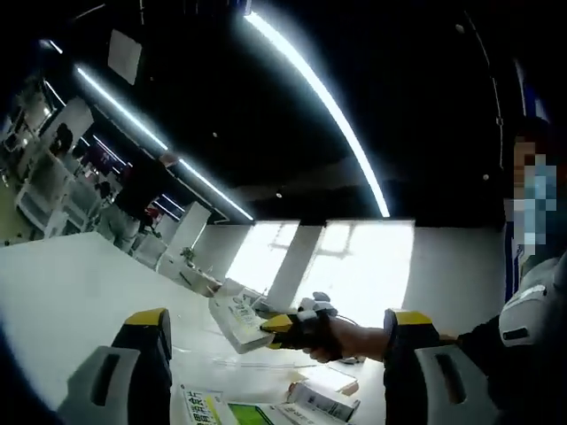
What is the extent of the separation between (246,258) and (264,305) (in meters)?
1.769

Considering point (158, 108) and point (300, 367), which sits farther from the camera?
point (158, 108)

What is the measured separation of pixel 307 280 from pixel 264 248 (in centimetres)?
153.9

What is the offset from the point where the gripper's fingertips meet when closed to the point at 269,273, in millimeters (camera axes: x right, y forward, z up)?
(-218, 3674, -937)

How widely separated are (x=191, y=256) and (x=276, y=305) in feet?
6.568

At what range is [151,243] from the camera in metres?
2.244

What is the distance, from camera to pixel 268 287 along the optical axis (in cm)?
359.1

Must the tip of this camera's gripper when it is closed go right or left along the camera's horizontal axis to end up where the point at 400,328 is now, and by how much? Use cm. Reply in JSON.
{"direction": "right", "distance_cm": 6.4}

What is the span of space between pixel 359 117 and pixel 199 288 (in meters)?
3.785

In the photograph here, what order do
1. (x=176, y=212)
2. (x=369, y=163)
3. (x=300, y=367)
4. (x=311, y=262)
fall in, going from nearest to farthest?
(x=300, y=367) < (x=369, y=163) < (x=311, y=262) < (x=176, y=212)

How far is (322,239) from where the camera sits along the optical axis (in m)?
3.489

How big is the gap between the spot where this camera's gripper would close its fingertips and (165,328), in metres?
0.077

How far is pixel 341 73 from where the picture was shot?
4.296 ft

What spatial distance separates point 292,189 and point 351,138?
6.230 feet

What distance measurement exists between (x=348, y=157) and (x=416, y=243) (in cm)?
158.6

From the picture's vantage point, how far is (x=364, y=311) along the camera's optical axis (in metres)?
2.198

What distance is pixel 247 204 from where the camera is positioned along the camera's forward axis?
4.671 meters

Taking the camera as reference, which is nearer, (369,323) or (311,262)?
(369,323)

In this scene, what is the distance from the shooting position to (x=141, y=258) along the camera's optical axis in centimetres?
211.3

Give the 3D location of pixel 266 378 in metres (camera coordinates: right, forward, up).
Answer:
(-0.032, 0.324, -0.350)

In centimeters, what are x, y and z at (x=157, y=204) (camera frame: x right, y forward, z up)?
(-371.7, 478.1, 64.0)

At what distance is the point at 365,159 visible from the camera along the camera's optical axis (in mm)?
1769

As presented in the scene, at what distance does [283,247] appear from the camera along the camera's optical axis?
399.1 cm

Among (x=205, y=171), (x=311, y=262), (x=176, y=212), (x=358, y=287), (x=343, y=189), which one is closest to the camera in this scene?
(x=358, y=287)

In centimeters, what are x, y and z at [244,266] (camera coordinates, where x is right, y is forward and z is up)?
(-88.5, 445.3, -99.3)

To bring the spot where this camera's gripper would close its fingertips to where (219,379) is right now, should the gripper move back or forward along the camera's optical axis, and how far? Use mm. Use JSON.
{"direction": "forward", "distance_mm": 117}

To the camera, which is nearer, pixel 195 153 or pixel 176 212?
pixel 195 153
